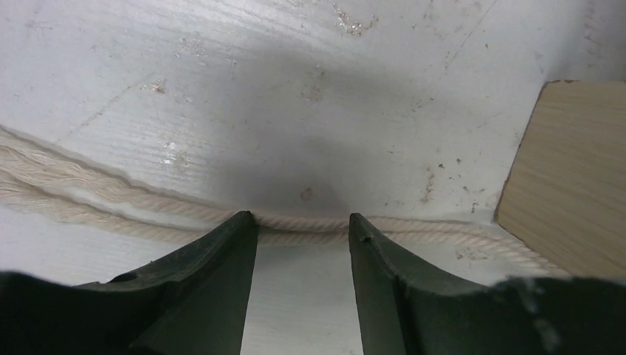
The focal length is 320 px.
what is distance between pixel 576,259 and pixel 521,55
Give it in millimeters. Pixel 576,259 and pixel 521,55 are 91mm apart.
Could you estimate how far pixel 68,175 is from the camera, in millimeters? Pixel 68,175 is at a depth of 133mm.
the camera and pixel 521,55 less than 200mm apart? yep
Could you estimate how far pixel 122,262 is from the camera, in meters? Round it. From where the picture was taken, pixel 122,262 is about 0.15m away.
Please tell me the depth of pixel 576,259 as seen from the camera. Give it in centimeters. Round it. The distance between the lens and pixel 576,259 is 13cm.
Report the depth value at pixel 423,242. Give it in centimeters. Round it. From the lens, pixel 423,242 is about 17cm away.
